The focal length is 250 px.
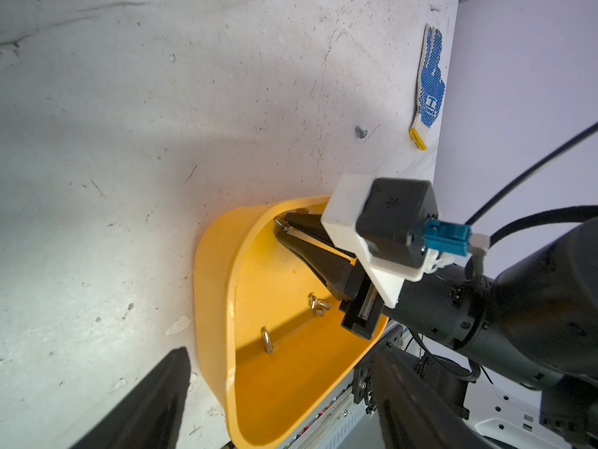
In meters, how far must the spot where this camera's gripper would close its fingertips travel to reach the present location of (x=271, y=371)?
0.160

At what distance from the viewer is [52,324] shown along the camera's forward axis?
0.125 m

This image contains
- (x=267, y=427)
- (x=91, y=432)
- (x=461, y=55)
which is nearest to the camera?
(x=91, y=432)

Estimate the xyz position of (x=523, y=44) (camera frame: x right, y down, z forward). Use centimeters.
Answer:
(46.0, -34.7, 54.3)

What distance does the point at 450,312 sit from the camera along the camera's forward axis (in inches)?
7.33

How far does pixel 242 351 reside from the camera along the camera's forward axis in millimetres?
227

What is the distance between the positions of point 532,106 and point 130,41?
71.8 cm

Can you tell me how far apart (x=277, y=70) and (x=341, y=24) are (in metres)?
0.118

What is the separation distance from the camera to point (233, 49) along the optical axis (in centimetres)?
18.2

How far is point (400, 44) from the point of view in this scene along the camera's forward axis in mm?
390

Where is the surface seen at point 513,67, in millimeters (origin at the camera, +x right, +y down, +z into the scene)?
(450, -309, 555)

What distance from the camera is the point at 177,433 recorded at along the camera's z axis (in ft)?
0.276

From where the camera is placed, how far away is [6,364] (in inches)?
4.48

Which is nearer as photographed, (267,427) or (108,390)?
(108,390)

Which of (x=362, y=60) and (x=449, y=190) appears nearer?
(x=362, y=60)

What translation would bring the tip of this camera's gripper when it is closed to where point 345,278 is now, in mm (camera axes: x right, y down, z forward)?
(40, -11, 101)

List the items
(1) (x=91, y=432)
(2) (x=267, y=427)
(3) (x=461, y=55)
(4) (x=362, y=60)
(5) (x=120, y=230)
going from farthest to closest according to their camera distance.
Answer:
(3) (x=461, y=55)
(4) (x=362, y=60)
(2) (x=267, y=427)
(5) (x=120, y=230)
(1) (x=91, y=432)

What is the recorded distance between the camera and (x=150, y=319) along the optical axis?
16.2cm

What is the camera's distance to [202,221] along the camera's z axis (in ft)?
0.594

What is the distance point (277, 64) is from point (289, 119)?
0.141ft

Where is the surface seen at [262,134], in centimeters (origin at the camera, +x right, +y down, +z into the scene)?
(-3.2, -7.2, 21.3)

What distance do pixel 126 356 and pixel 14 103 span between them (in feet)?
0.457

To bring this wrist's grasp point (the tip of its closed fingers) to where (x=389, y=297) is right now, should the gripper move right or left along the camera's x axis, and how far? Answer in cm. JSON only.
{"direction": "right", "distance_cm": 6.6}

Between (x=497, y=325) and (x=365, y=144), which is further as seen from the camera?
(x=365, y=144)

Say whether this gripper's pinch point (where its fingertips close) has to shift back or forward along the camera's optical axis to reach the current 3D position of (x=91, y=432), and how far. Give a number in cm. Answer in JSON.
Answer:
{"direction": "back", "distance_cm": 3.8}

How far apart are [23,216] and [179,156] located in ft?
0.268

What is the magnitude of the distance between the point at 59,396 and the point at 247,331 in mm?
128
